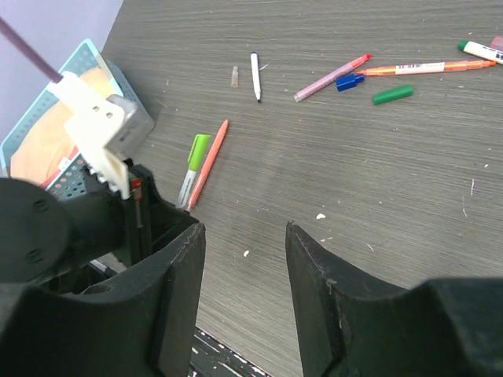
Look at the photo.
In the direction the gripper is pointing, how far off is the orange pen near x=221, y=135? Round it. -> 27 centimetres
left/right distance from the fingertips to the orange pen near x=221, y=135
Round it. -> Left 4 centimetres
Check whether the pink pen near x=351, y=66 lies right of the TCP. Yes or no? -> Yes
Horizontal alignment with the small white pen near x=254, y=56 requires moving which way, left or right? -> Right
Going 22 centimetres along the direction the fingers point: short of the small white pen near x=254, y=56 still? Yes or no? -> Yes
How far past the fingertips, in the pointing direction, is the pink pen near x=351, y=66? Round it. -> 28 centimetres
